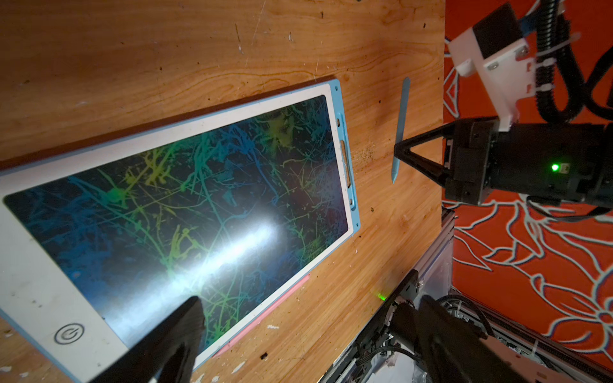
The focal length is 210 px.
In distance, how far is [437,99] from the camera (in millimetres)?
400

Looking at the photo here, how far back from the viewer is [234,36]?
0.168m

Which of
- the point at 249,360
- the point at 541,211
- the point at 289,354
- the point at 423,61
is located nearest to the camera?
the point at 249,360

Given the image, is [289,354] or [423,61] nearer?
[289,354]

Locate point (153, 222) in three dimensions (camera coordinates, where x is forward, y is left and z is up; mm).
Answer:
(153, 111, -25)

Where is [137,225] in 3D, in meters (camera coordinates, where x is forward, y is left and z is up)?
(0.148, 0.119, -0.026)

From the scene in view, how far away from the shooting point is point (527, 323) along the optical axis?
54.6cm

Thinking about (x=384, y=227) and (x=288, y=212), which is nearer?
(x=288, y=212)

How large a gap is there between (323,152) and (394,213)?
0.203m

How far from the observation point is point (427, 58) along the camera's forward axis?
354 mm

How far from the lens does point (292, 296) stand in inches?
10.14

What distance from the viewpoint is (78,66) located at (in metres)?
0.121

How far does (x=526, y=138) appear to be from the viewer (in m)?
0.189

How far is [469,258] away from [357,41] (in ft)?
2.052

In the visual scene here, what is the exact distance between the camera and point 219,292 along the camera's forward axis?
194mm

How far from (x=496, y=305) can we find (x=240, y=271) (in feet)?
2.415

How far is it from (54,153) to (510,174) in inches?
13.39
